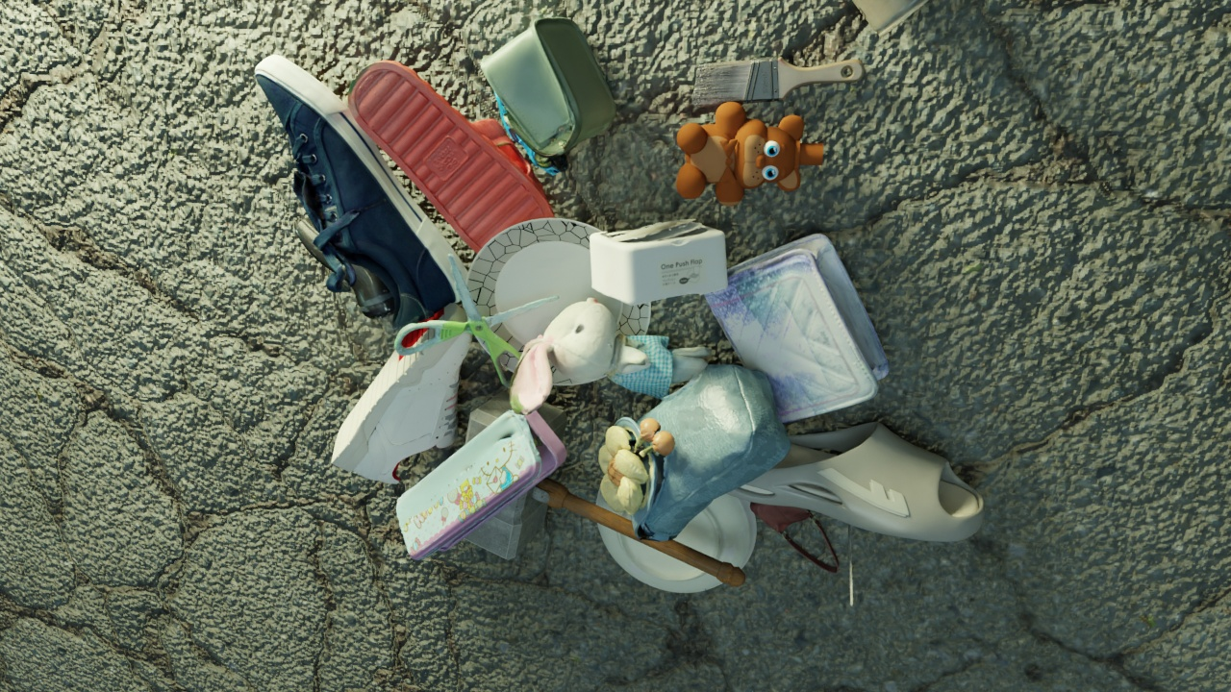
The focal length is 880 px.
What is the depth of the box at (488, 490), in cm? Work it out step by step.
Edges: (403, 540), (550, 426)
Actual size parallel to the image plane ≈ 19.0 cm
Apparent size = √((550 - 403)² + (540 - 426)²) = 186 px
Depth = focal length · actual size / apparent size = 880 · 19.0 / 186 = 89.9 cm
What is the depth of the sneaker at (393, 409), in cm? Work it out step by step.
Edges: (396, 352), (396, 483)
Actual size parallel to the image plane ≈ 14.5 cm
Apparent size = 483 - 352 = 131 px
Depth = focal length · actual size / apparent size = 880 · 14.5 / 131 = 97.4 cm
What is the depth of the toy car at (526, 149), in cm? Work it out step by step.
Edges: (492, 93), (560, 172)
Actual size parallel to the image plane ≈ 9.9 cm
Apparent size = √((560 - 492)² + (172 - 93)²) = 104 px
Depth = focal length · actual size / apparent size = 880 · 9.9 / 104 = 83.8 cm
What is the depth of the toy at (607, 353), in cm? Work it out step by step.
Edges: (512, 376), (708, 352)
Actual size parallel to the image plane ≈ 19.3 cm
Apparent size = √((708 - 512)² + (376 - 352)²) = 197 px
Depth = focal length · actual size / apparent size = 880 · 19.3 / 197 = 86.2 cm
